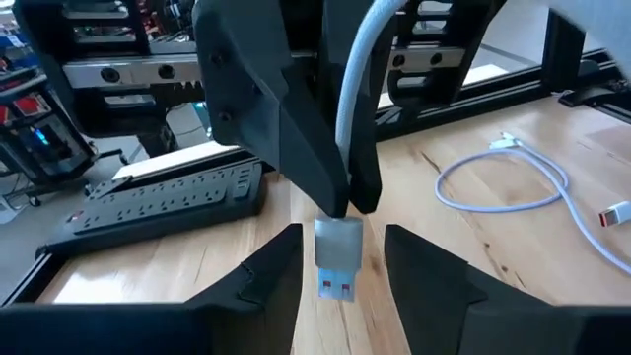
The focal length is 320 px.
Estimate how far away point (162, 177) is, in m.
0.541
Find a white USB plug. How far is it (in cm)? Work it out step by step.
Location: (338, 231)
Edge pixels: (315, 258), (361, 258)
Span in pixels = 361 - 315 = 46 px
Actual span ≈ 1.4 cm
Depth = focal length * actual span / span in pixels = 320 * 1.4 / 46 = 9.7 cm
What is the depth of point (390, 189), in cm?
37.5
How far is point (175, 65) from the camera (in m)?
0.124
